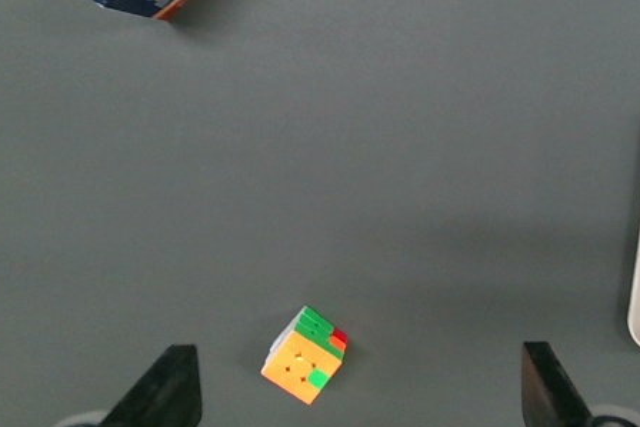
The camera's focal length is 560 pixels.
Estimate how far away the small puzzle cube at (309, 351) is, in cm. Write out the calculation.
Physical span ≈ 7.2 cm
Endpoints: (282, 387), (329, 325)
Apparent span = √((329 - 282)² + (387 - 325)²) = 78 px
Depth = focal length · physical span / apparent span = 560 · 7.2 / 78 = 51.7 cm
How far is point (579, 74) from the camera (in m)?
0.523
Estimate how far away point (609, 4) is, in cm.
51.1
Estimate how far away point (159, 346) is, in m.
0.575
